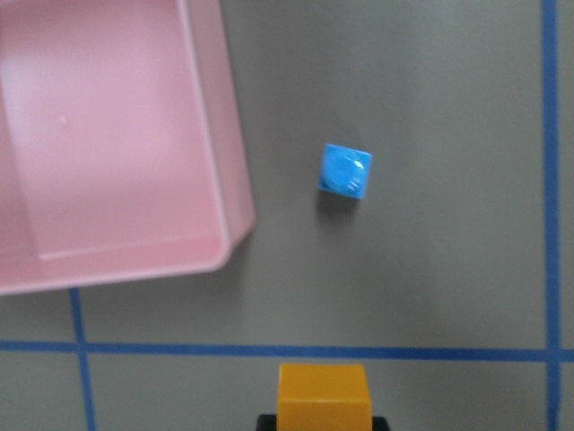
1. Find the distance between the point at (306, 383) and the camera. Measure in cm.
approximately 14.1 centimeters
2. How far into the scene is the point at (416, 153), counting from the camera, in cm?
approximately 31.1 centimeters
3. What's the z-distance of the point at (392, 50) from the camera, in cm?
approximately 30.8 centimeters
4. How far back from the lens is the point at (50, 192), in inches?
approximately 14.4 inches
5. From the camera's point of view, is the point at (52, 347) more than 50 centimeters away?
no
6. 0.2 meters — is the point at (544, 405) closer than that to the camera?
no
